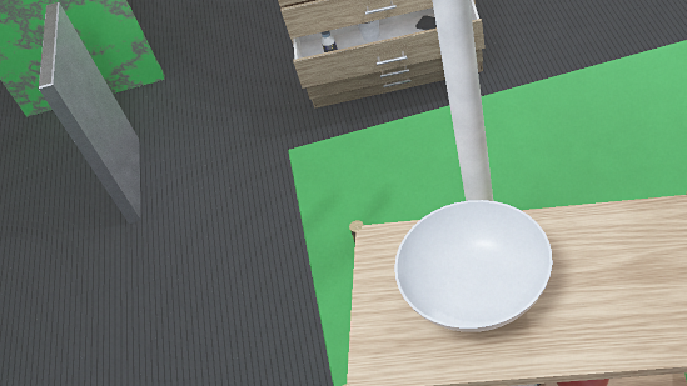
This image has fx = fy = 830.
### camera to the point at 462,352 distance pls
38.6 in

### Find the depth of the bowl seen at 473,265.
41.6 in

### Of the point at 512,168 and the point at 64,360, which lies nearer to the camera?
The point at 512,168

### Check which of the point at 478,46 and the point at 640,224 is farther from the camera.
The point at 478,46

